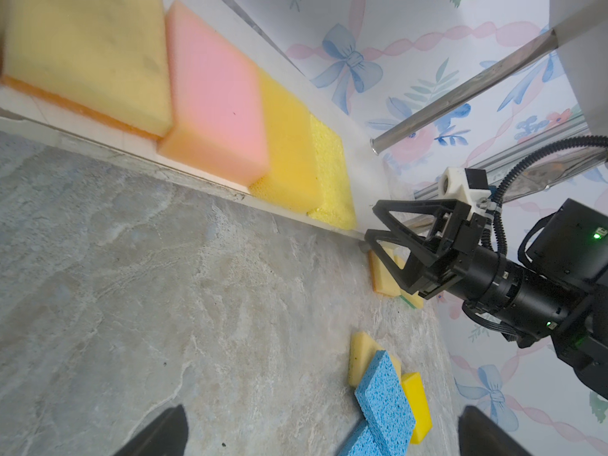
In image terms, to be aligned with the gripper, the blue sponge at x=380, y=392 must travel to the left.
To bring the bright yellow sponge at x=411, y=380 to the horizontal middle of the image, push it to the left.
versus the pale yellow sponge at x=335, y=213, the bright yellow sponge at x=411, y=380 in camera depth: farther
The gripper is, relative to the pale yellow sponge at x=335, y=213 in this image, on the left.
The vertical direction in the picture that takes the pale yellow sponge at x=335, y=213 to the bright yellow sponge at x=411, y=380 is down.
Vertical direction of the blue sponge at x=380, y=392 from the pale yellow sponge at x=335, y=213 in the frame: down
